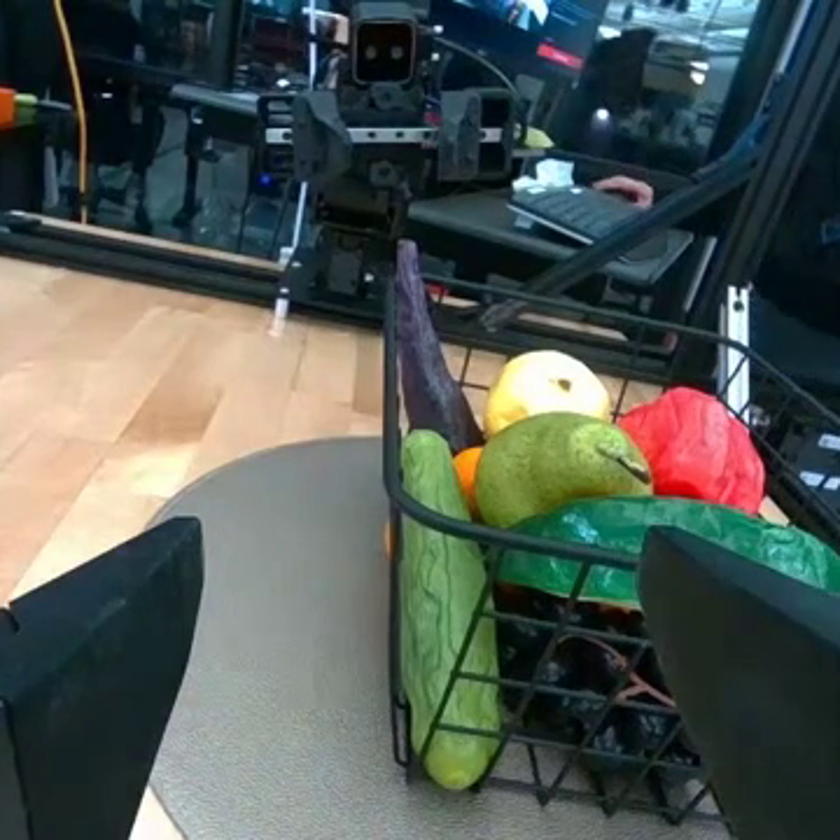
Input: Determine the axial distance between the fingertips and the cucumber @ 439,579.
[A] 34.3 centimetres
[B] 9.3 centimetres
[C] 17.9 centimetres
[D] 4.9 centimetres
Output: [C] 17.9 centimetres
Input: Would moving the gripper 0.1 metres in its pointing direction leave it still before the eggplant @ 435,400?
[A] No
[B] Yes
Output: [B] Yes
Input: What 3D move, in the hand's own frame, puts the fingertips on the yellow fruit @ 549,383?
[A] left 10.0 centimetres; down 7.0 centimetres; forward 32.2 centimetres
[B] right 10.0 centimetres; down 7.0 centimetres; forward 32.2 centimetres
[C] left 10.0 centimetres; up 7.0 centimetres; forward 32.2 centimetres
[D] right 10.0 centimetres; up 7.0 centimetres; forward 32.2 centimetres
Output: [B] right 10.0 centimetres; down 7.0 centimetres; forward 32.2 centimetres
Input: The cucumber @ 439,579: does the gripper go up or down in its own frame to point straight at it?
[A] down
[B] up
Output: [A] down
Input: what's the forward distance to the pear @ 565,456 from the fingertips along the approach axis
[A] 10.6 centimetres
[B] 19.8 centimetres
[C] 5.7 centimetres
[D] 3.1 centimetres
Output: [B] 19.8 centimetres
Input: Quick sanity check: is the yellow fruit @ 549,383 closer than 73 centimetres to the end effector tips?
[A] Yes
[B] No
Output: [A] Yes
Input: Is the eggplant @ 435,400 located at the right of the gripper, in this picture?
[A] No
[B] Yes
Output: [B] Yes
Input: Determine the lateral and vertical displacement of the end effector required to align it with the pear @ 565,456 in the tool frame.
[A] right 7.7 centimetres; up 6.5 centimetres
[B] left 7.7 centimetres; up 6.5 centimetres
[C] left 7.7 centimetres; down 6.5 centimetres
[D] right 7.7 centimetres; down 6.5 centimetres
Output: [D] right 7.7 centimetres; down 6.5 centimetres
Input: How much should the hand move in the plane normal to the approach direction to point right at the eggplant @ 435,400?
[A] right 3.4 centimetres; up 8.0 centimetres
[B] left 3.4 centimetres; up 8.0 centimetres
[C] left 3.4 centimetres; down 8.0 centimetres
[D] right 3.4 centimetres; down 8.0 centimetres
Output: [D] right 3.4 centimetres; down 8.0 centimetres
